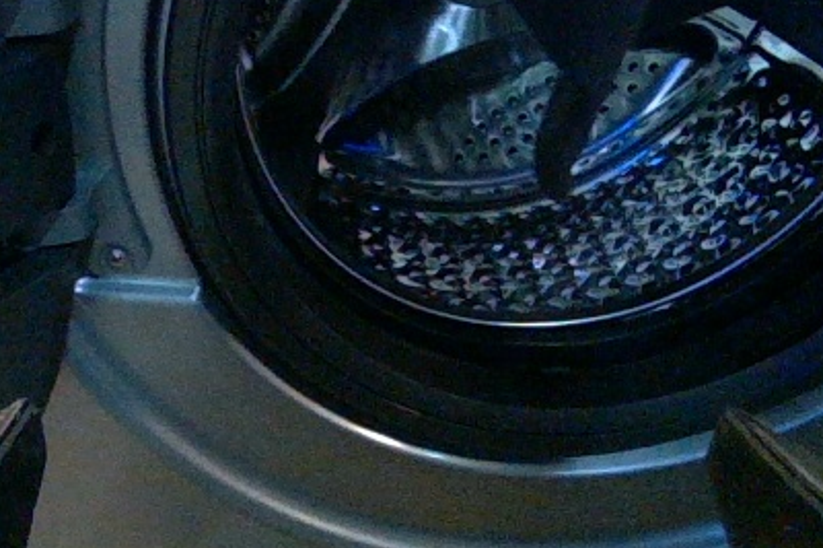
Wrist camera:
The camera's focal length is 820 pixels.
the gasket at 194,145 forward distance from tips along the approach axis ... 24.0 cm.
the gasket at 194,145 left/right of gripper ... Left.
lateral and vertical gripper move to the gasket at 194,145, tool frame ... 5.0 cm to the left and 5.4 cm down.
